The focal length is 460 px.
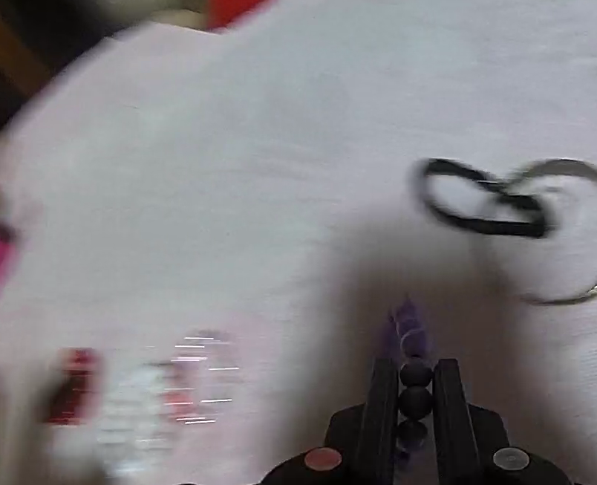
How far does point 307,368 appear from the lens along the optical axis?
19.2 centimetres

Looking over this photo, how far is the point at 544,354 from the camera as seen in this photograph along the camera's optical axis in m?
0.14

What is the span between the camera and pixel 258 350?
0.21 metres

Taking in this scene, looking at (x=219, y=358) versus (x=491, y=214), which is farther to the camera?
(x=219, y=358)

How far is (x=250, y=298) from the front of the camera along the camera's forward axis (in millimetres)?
233

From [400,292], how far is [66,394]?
27.3 centimetres

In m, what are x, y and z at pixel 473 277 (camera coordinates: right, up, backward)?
(0.069, -0.014, -0.172)

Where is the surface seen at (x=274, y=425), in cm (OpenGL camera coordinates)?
(-1.3, -7.8, -18.6)

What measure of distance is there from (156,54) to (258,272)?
1.522ft

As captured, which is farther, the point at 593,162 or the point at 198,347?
the point at 198,347

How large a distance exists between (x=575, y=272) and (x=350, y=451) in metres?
0.12

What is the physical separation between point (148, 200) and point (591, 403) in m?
0.35

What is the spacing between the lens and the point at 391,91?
10.47 inches

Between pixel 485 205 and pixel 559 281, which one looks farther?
pixel 485 205

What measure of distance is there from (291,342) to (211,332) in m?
0.06

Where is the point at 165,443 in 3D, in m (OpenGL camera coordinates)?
(-0.074, -0.102, -0.217)

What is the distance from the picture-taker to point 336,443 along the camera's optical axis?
9.2 centimetres

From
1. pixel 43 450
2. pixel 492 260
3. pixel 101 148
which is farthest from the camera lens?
pixel 101 148

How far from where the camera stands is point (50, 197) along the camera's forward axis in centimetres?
63.6

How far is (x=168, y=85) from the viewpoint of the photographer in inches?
20.70

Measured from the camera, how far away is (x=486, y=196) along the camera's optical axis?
7.37 inches

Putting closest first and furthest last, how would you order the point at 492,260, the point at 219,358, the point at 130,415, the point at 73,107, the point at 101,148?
the point at 492,260, the point at 219,358, the point at 130,415, the point at 101,148, the point at 73,107

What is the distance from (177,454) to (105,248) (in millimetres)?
223
